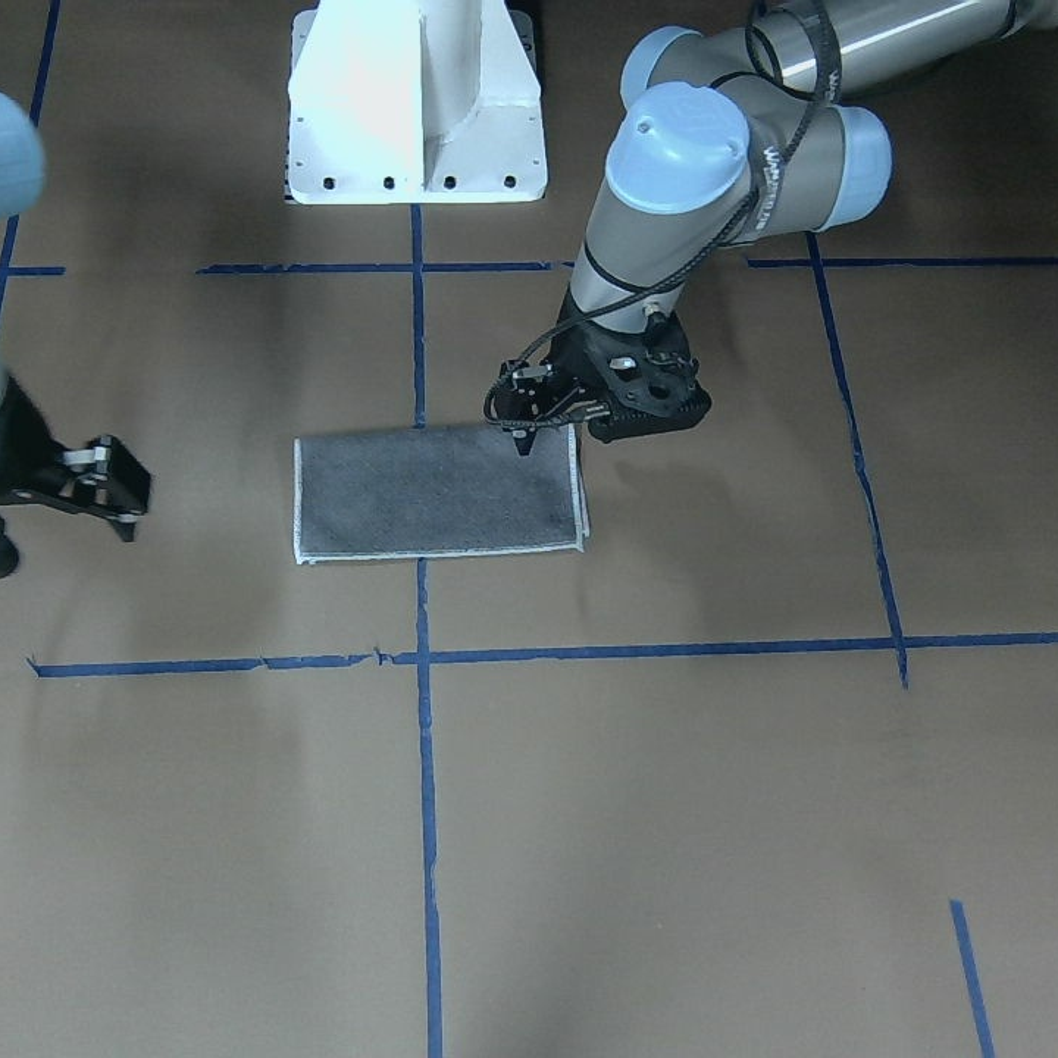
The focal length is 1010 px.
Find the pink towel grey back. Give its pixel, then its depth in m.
(475, 490), 0.890 m
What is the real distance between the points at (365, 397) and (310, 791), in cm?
35.7
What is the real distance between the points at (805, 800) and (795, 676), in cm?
10.1
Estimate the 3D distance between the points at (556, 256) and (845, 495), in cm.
36.4
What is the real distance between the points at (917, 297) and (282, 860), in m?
0.795
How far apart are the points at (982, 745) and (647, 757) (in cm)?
27.3
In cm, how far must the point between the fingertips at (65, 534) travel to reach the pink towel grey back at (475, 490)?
34.0
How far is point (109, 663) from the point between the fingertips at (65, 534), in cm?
15.5
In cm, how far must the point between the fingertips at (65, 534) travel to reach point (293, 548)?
20.6
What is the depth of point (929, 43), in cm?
75.9
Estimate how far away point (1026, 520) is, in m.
0.914
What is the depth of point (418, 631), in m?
0.842
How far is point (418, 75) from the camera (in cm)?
95.0
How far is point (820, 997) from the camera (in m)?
0.744
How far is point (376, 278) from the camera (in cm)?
98.8
